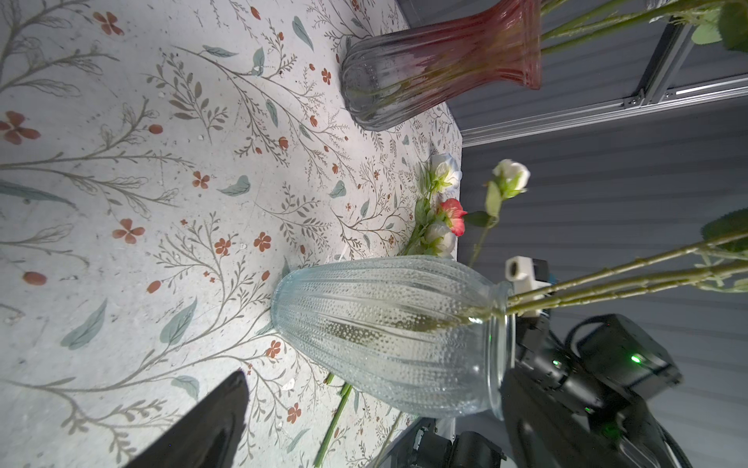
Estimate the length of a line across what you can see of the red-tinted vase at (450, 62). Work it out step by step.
Physical size: about 20.9 cm
Edges: (342, 91), (539, 39)
Apparent size = sqrt((539 - 342)^2 + (91 - 39)^2) = 204 px
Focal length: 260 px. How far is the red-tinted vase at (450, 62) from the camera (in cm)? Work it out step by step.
Depth = focal length * physical size / apparent size = 260 * 20.9 / 204 = 26.6 cm
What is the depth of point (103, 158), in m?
0.153
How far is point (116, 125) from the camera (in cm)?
15.8
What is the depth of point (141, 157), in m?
0.167
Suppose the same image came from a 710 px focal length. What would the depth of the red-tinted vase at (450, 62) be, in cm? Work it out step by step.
Depth = focal length * physical size / apparent size = 710 * 20.9 / 204 = 72.7 cm
